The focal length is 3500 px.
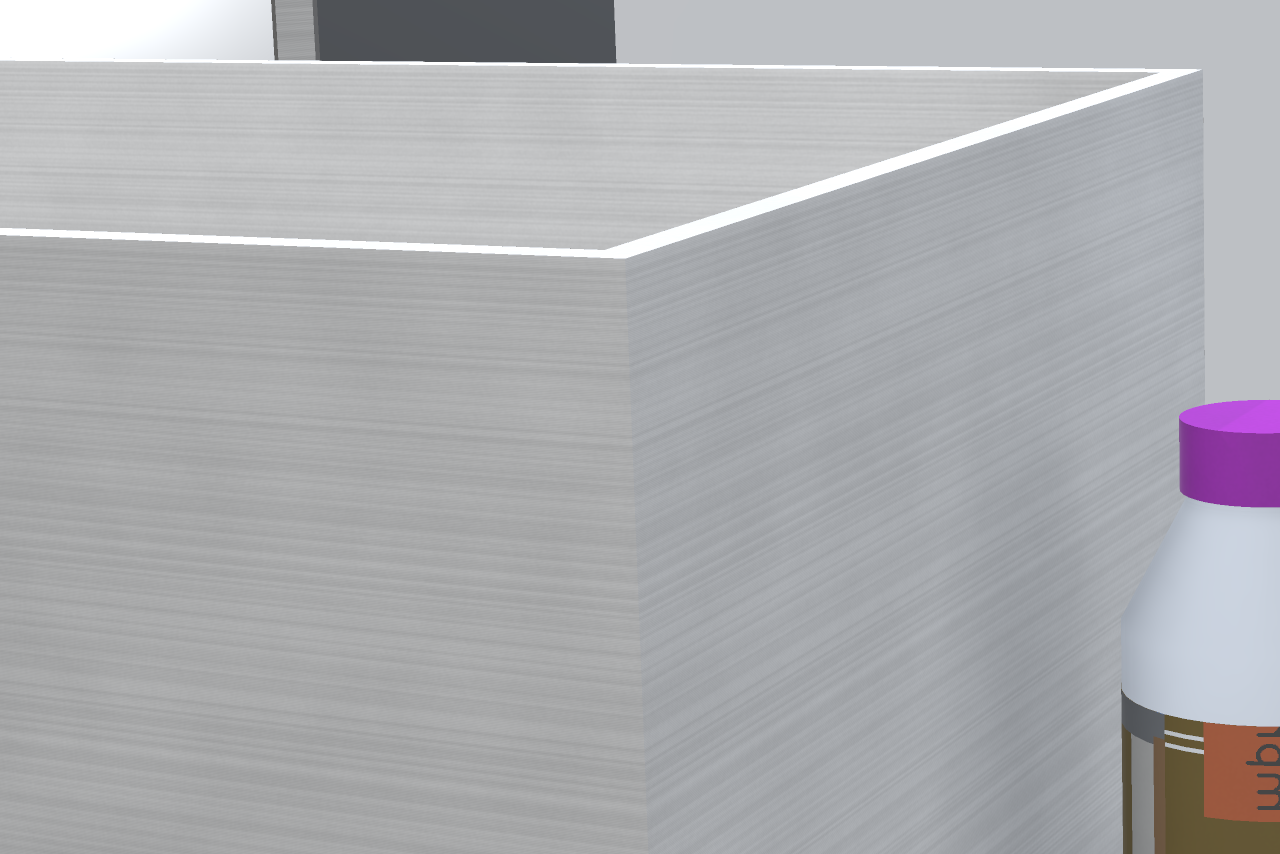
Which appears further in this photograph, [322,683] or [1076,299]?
[1076,299]

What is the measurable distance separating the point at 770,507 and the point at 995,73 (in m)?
0.217

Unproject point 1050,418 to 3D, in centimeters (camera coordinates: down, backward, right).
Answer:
(-0.2, -64.9, 7.6)

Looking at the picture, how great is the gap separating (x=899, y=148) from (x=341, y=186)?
0.140 meters

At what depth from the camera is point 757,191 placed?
0.762 meters

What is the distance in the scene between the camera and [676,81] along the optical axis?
0.765m

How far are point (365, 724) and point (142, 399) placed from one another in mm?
60

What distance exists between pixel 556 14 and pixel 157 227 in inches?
50.90

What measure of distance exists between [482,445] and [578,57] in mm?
1625

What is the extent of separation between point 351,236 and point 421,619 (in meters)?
0.303

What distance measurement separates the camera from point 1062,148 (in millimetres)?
646

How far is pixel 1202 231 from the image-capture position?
72.4 cm

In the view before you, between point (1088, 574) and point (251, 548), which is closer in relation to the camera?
point (251, 548)

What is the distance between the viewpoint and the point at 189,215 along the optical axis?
0.830 metres

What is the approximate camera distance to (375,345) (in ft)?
1.683

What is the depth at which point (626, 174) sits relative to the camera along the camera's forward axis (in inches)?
30.52

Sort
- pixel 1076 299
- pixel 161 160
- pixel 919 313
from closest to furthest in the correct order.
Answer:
pixel 919 313
pixel 1076 299
pixel 161 160

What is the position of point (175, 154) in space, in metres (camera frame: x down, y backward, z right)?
(-0.065, -0.829, -0.110)

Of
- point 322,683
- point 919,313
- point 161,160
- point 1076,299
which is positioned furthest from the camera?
point 161,160

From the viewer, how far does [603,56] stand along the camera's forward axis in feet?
6.952

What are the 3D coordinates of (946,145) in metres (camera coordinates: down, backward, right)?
(-0.049, -0.607, 0.053)

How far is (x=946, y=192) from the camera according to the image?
23.50 inches
